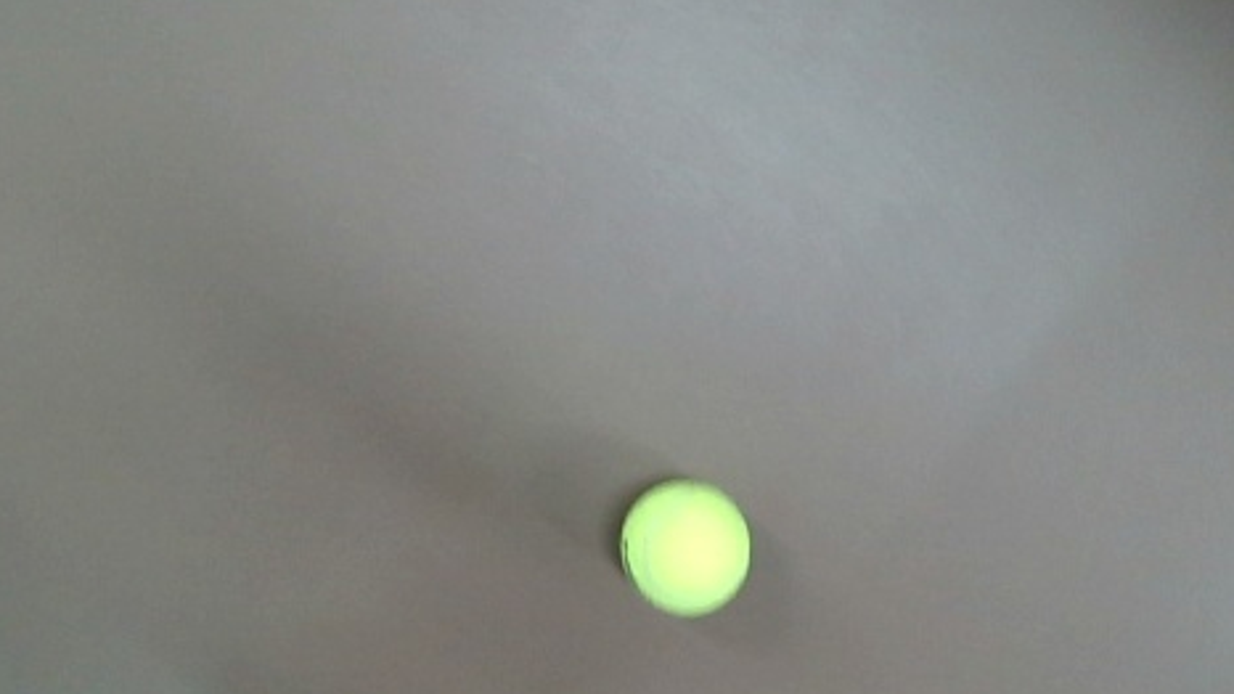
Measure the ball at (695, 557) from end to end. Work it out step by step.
True size ~ 6.8 cm
Edge pixels: (634, 495), (735, 597)
Apparent size = sqrt((735 - 634)**2 + (597 - 495)**2) = 144 px
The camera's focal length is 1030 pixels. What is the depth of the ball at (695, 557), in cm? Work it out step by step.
Depth = focal length * true size / apparent size = 1030 * 6.8 / 144 = 48.6 cm
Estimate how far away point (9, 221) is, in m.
0.478
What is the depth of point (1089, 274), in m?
0.469
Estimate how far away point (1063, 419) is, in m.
0.486
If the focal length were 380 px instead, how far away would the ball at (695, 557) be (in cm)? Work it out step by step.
Depth = focal length * true size / apparent size = 380 * 6.8 / 144 = 17.9 cm
